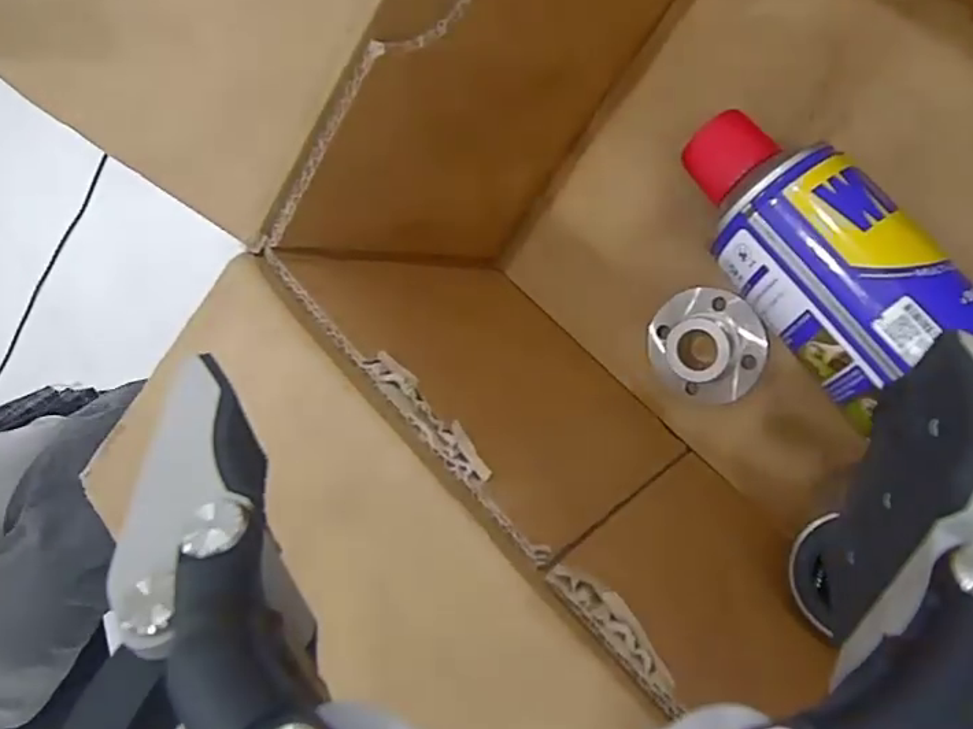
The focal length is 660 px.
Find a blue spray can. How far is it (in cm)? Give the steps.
Pixel: (839, 273)
Endpoints: (832, 398), (961, 273)
Span in pixels = √((961 - 832)² + (398 - 273)²) = 180 px
Real span ≈ 6.3 cm
Distance from the camera = focal length · real span / span in pixels = 660 · 6.3 / 180 = 23.1 cm
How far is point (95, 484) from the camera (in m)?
0.254
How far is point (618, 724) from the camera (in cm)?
17.3
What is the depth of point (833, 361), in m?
0.231
